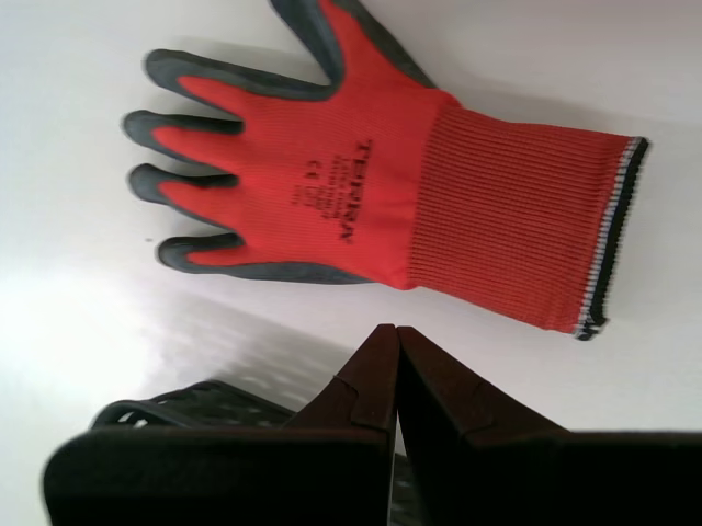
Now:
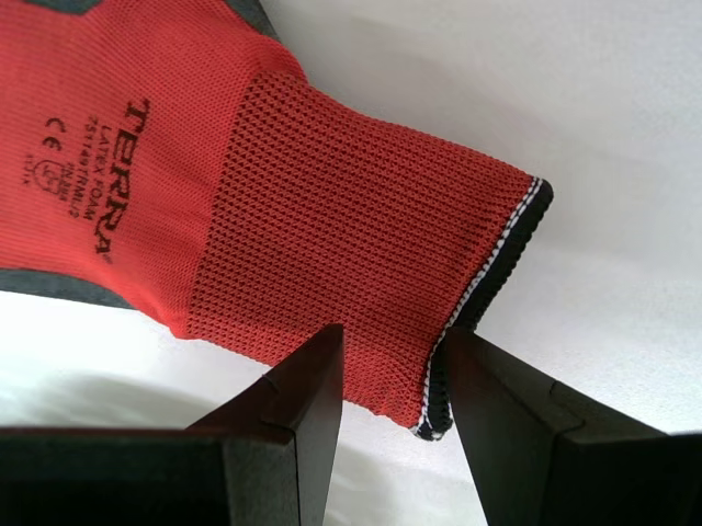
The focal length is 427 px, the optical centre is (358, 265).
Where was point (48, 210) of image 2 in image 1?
[305, 215]
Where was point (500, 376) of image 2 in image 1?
on the gripper
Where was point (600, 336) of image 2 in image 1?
[677, 318]
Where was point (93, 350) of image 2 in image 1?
[297, 315]
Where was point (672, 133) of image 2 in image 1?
out of view
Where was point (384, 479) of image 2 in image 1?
hidden
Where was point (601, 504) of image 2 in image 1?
on the gripper
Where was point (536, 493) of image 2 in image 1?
on the gripper
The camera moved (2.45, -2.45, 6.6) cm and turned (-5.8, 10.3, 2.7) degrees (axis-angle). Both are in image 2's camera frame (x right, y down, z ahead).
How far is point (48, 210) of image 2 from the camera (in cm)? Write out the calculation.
In image 1: (305, 215)
Lens distortion: small
Corrected for the turn = (305, 215) rotated by (5.8, -10.3, -2.7) degrees = (219, 172)
Parallax in x = 219 − 48 = 171 px
Pixels from centre = 219 − 358 = -139 px
Depth = (focal length × move right − pixels from centre × move ahead) ÷ parallax = (427 × 2.45 − (-139) × 6.6) ÷ 171 = (1046.15 − (-917.4)) ÷ 171 = 1963.55 ÷ 171 = 11.5 cm
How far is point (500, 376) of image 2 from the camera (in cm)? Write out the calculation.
In image 1: it moves with the camera, so can't triangulate
Depth ≈ 7.5 cm
